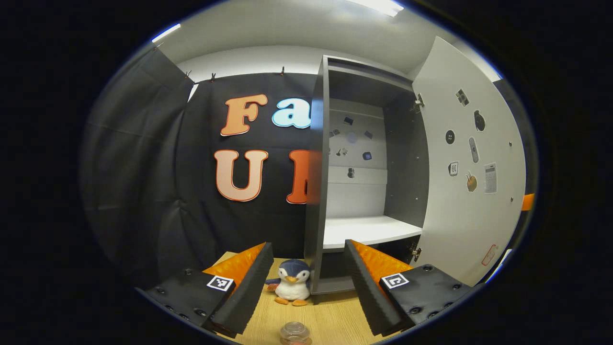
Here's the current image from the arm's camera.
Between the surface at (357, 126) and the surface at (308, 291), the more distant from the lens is the surface at (357, 126).
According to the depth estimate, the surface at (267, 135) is eighty centimetres from the camera.
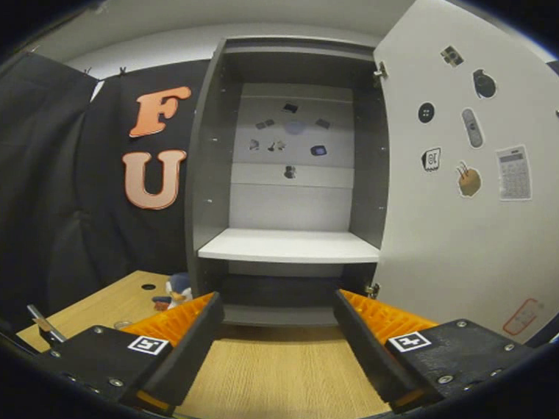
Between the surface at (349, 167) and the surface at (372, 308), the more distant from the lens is the surface at (349, 167).
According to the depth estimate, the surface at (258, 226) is fifty-nine centimetres from the camera.
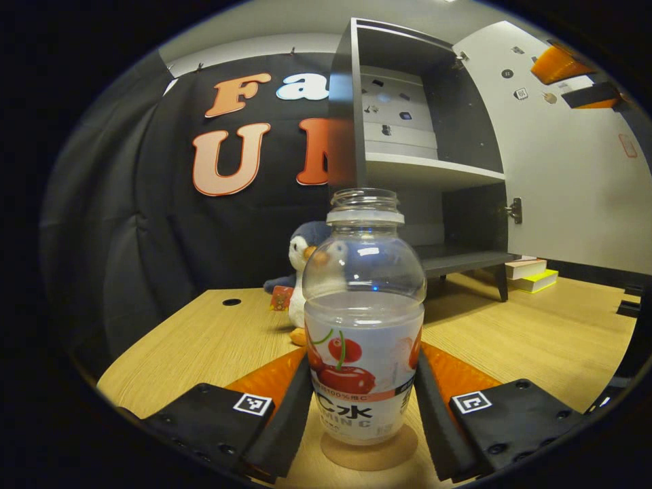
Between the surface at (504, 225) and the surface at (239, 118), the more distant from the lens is the surface at (239, 118).
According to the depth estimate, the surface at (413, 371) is nine centimetres from the camera.
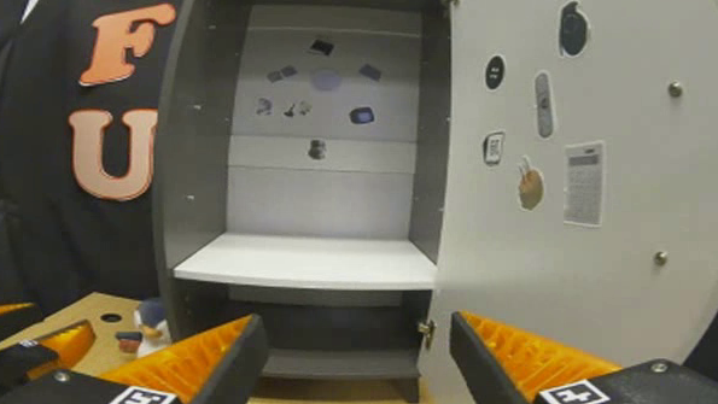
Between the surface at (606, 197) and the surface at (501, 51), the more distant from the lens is the surface at (501, 51).
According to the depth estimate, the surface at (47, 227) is seventy centimetres from the camera.
